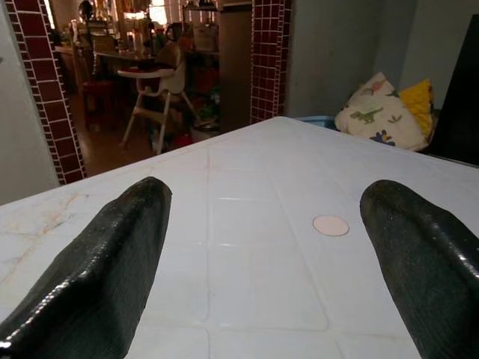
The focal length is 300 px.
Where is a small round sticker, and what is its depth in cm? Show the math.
Pixel: (331, 226)
Edges: (313, 225), (349, 225)
Apparent span = 349 - 313 = 36 px
Real span: about 5.0 cm
Distance = focal length * real span / apparent span = 300 * 5.0 / 36 = 41.7 cm
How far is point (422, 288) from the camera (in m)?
0.07
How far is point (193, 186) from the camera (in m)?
0.52
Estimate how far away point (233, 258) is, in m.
0.36
